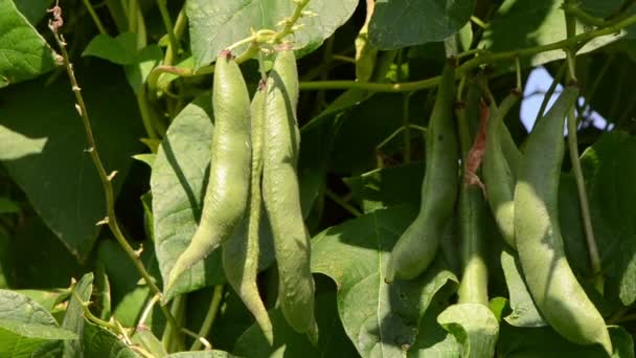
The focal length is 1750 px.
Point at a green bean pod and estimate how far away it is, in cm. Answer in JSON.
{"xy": [288, 196], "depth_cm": 84.1}
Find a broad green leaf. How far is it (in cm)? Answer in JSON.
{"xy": [188, 197], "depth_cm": 92.1}
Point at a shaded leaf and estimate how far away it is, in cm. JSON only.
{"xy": [388, 186], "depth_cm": 94.8}
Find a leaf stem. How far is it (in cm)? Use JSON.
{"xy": [99, 165], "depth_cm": 89.3}
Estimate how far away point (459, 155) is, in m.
0.915
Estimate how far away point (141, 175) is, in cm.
105.2
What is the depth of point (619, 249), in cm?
90.3
